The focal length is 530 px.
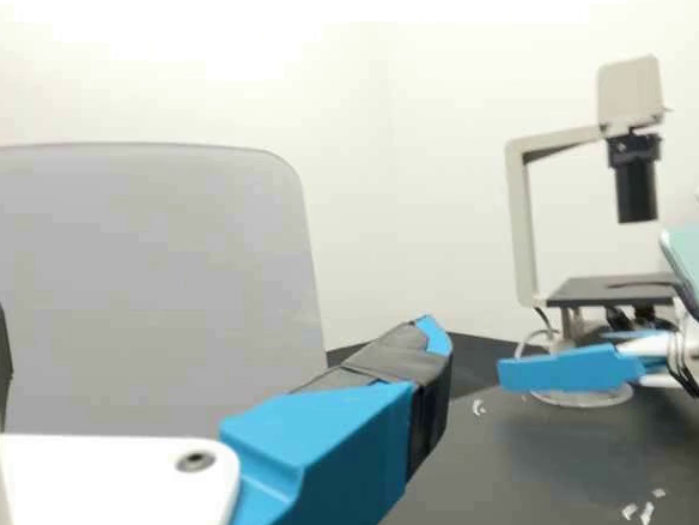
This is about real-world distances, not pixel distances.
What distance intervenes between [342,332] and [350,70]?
22.83 inches

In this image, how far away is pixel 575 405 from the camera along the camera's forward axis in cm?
35.4

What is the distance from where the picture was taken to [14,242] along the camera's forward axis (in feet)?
0.963

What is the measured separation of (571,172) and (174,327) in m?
0.768

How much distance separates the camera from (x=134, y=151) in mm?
329

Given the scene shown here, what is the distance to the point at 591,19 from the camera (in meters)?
0.852

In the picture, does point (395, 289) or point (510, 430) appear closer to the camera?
point (510, 430)

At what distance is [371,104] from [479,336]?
22.46 inches

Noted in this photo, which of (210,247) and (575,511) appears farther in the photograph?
(210,247)

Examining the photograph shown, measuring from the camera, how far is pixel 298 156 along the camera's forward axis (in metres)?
1.112

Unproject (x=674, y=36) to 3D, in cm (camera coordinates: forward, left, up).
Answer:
(75.7, -45.2, 31.4)

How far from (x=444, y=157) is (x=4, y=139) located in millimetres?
778

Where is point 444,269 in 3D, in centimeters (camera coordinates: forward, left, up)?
(115.7, -20.7, -1.4)

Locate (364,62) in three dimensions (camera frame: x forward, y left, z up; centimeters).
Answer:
(122.4, -3.4, 45.0)

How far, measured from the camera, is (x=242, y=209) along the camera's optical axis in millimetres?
363

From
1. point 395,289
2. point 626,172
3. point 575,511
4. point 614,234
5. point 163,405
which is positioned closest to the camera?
point 575,511

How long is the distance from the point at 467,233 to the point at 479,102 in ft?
0.833

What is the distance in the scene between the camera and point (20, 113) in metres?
0.843

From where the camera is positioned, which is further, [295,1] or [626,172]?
[295,1]

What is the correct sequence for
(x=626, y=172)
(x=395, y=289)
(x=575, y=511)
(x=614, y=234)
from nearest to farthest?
(x=575, y=511), (x=626, y=172), (x=614, y=234), (x=395, y=289)

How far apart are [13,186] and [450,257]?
0.935 metres

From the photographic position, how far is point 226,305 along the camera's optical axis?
0.353m

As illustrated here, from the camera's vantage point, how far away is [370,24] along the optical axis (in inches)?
49.00
